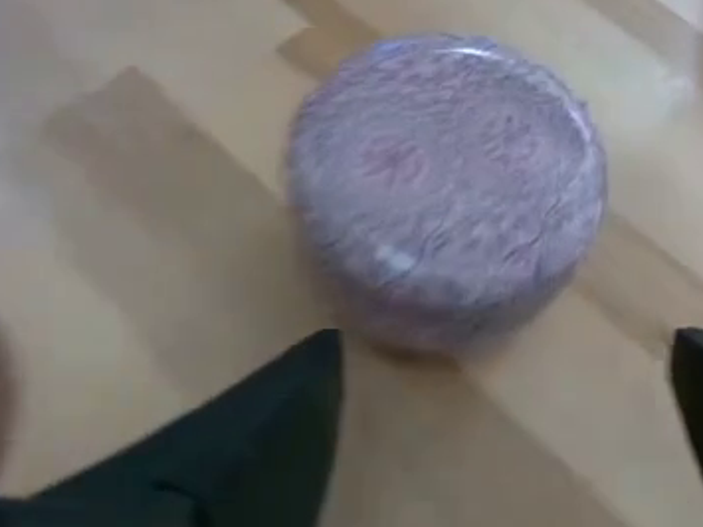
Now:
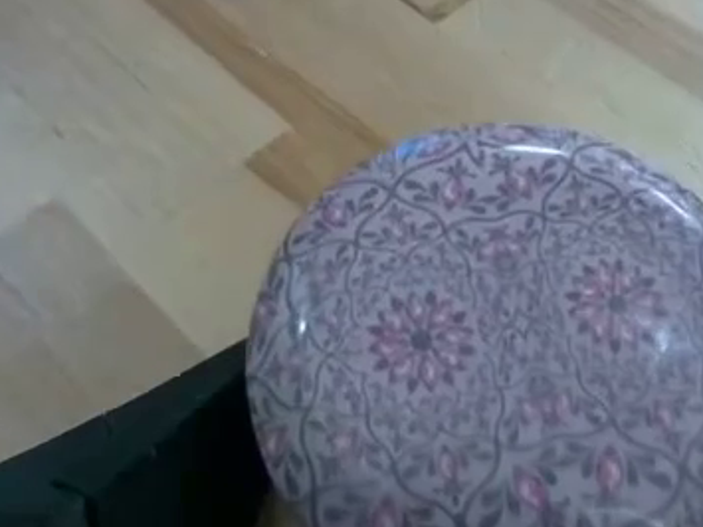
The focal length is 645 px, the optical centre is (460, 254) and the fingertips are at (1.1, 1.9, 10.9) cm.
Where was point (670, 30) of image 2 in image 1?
out of view
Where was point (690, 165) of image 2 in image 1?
[601, 70]
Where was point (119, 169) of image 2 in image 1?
[182, 47]
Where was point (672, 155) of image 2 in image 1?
[588, 61]
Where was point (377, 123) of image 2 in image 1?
[375, 25]
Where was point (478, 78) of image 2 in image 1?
out of view
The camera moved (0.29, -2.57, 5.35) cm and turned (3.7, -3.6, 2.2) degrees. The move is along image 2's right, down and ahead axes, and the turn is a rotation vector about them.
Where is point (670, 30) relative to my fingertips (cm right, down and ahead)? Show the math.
Same point in image 1: out of view, so can't triangulate
Depth ≈ 15.3 cm
Right of the camera = (x − centre x) × depth ÷ focal length = (670 − 460) × 15.3 ÷ 645 = 5.0 cm
Down from the camera = (y − centre y) × depth ÷ focal length = (30 − 254) × 15.3 ÷ 645 = -5.3 cm
From the fingertips = (right, down, depth) − fingertips = (5.0, -5.3, 15.3) − (1.1, 1.9, 10.9) = (3.9, -7.2, 4.4) cm
Between the fingers? no
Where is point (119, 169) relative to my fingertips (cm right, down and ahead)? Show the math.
Same point in image 1: (182, 47)
Lens distortion: small
Without the rotation = (182, 47) rotated by (-3.7, 3.6, -2.2) degrees = (227, 106)
Disparity in x = 227 − 119 = 108 px
Pixels from centre = 227 − 460 = -233 px
Depth = (focal length × move right − pixels from centre × move ahead) ÷ disparity = (645 × 0.29 − (-233) × 5.35) ÷ 108 = (187.05 − (-1246.55)) ÷ 108 = 1433.6 ÷ 108 = 13.3 cm
Right of the camera = (x − centre x) × depth ÷ focal length = (119 − 460) × 13.3 ÷ 645 = -7.0 cm
Down from the camera = (y − centre y) × depth ÷ focal length = (169 − 254) × 13.3 ÷ 645 = -1.8 cm
From the fingertips = (right, down, depth) − fingertips = (-7.0, -1.8, 13.3) − (1.1, 1.9, 10.9) = (-8.1, -3.7, 2.4) cm
Between the fingers? no
